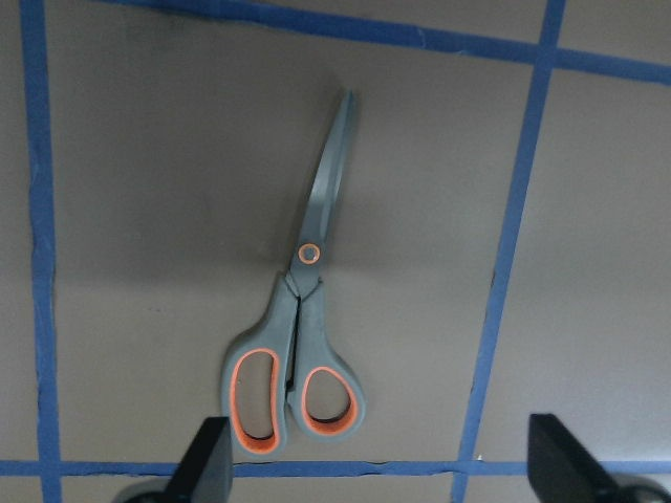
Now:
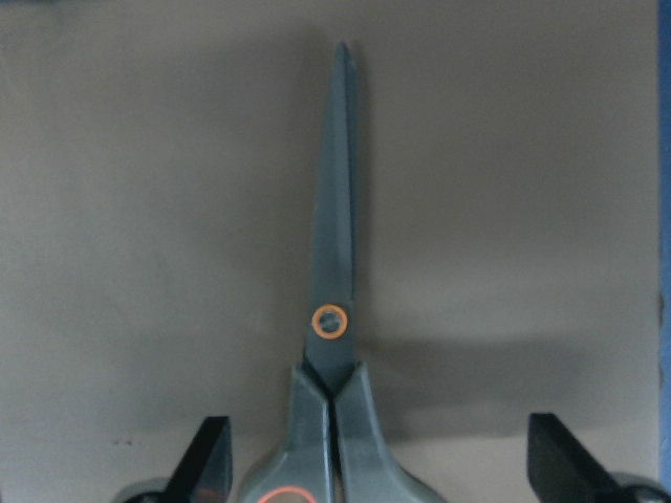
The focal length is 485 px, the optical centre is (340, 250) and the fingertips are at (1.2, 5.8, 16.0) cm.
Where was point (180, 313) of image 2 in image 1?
[212, 232]
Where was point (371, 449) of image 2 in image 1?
[318, 334]
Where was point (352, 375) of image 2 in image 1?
[315, 288]
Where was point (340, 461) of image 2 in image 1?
[297, 339]
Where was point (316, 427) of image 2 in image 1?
[287, 315]
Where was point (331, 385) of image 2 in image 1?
[301, 291]
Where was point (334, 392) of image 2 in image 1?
[303, 296]
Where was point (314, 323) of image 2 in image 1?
[299, 252]
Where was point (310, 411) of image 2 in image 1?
[286, 304]
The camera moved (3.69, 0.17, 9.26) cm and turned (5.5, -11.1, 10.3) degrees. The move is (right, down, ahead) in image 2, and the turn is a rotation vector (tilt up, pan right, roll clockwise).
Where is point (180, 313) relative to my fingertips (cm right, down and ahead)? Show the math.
Same point in image 1: (212, 232)
Lens distortion: small
Corrected for the turn = (212, 232) rotated by (-5.5, 11.1, -10.3) degrees = (311, 293)
Disparity in x = 311 − 180 = 131 px
Pixels from centre = 311 − 340 = -29 px
Depth = (focal length × move right − pixels from centre × move ahead) / disparity = (485 × 3.69 − (-29) × 9.26) / 131 = (1789.65 − (-268.54)) / 131 = 2058.19 / 131 = 15.7 cm
Right of the camera = (x − centre x) × depth / focal length = (180 − 340) × 15.7 / 485 = -5.2 cm
Down from the camera = (y − centre y) × depth / focal length = (313 − 250) × 15.7 / 485 = 2.0 cm
Offset = (right, down, depth) − fingertips = (-5.2, 2.0, 15.7) − (1.2, 5.8, 16.0) = (-6.4, -3.8, -0.3) cm
Between the fingers? no
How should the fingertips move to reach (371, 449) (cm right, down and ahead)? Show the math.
Same point in image 1: (318, 334)
Lens distortion: small
Corrected for the turn = (318, 334) rotated by (-5.5, 11.1, -10.3) degrees = (433, 378)
Disparity in y = 378 − 449 = -71 px
Pixels from centre = 378 − 250 = 128 px
Depth = (focal length × move down − pixels from centre × move ahead) / disparity = (485 × 0.17 − 128 × 9.26) / (-71) = (82.45 − 1185.28) / (-71) = -1102.83 / (-71) = 15.5 cm
Right of the camera = (x − centre x) × depth / focal length = (371 − 340) × 15.5 / 485 = 1.0 cm
Down from the camera = (y − centre y) × depth / focal length = (449 − 250) × 15.5 / 485 = 6.4 cm
Offset = (right, down, depth) − fingertips = (1.0, 6.4, 15.5) − (1.2, 5.8, 16.0) = (-0.2, 0.6, -0.5) cm
Between the fingers? yes
